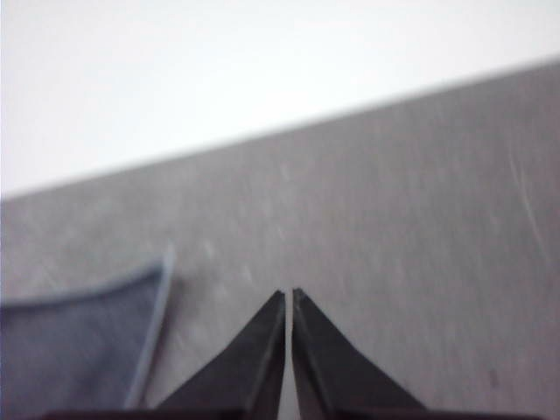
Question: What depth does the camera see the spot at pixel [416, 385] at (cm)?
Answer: 25.3 centimetres

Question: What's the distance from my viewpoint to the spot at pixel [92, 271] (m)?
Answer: 0.484 metres

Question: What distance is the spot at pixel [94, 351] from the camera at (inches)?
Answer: 14.3 inches

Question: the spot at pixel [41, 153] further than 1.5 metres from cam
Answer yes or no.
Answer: no

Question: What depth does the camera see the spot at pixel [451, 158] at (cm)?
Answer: 46.9 centimetres

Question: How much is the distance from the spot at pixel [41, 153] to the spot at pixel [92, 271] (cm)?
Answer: 45.4 centimetres

